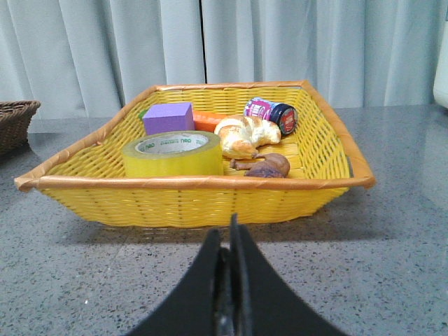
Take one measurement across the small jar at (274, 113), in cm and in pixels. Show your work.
Actual size ≈ 8.7 cm
Edge pixels: (249, 100), (296, 125)
Size in pixels = sqrt((296 - 249)^2 + (125 - 100)^2) = 53 px
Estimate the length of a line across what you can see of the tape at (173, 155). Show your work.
Actual size ≈ 10.4 cm
Edge pixels: (122, 155), (221, 152)
Size in pixels = sqrt((221 - 122)^2 + (155 - 152)^2) = 99 px
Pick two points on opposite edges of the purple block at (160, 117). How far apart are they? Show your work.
Actual size ≈ 7.3 cm
Edge pixels: (143, 120), (193, 114)
Size in pixels = sqrt((193 - 143)^2 + (120 - 114)^2) = 50 px
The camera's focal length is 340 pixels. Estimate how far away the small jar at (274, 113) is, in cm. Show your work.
Distance = focal length * actual size / size in pixels = 340 * 8.7 / 53 = 55.8 cm
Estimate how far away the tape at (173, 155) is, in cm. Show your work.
Distance = focal length * actual size / size in pixels = 340 * 10.4 / 99 = 35.7 cm
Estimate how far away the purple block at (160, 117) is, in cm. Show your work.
Distance = focal length * actual size / size in pixels = 340 * 7.3 / 50 = 49.6 cm
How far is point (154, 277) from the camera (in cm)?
26.3
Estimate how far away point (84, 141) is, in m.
0.398
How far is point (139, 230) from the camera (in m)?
0.328
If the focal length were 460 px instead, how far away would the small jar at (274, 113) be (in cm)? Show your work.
Distance = focal length * actual size / size in pixels = 460 * 8.7 / 53 = 75.5 cm
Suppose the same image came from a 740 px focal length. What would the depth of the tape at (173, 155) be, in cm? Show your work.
Distance = focal length * actual size / size in pixels = 740 * 10.4 / 99 = 77.7 cm
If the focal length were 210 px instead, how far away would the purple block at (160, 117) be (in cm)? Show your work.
Distance = focal length * actual size / size in pixels = 210 * 7.3 / 50 = 30.7 cm
